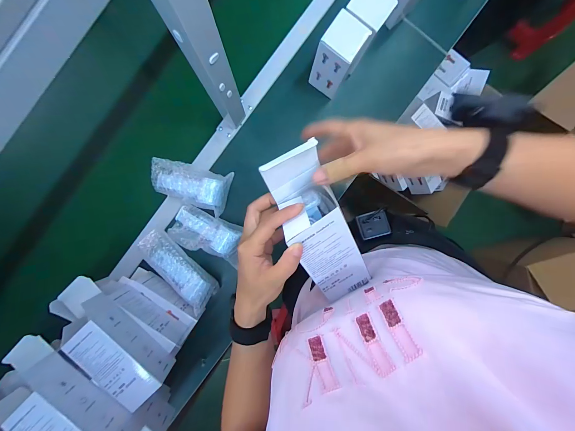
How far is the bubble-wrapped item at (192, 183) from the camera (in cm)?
61.5
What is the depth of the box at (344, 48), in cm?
56.7
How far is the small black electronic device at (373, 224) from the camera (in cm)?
47.5
